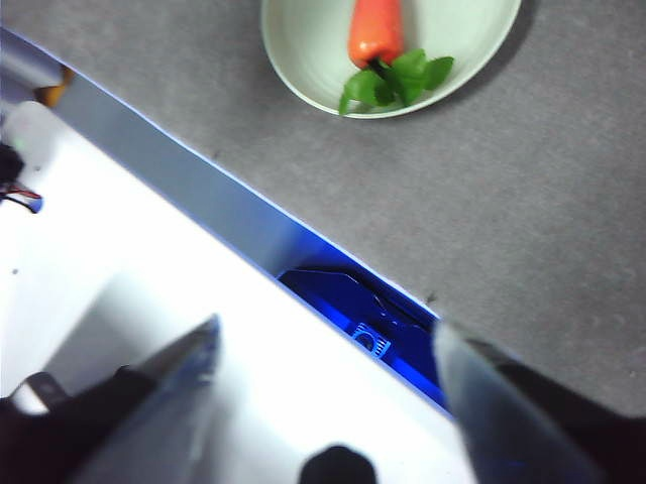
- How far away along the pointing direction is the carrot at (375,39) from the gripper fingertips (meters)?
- roughly 0.245 m
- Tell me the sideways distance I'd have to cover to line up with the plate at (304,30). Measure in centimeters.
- left: 2.2 cm
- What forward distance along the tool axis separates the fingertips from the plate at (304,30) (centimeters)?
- roughly 31.6 cm
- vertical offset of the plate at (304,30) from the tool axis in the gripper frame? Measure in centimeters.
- up: 9.9 cm
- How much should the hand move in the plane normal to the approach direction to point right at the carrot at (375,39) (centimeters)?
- right: 3.3 cm / up: 8.9 cm
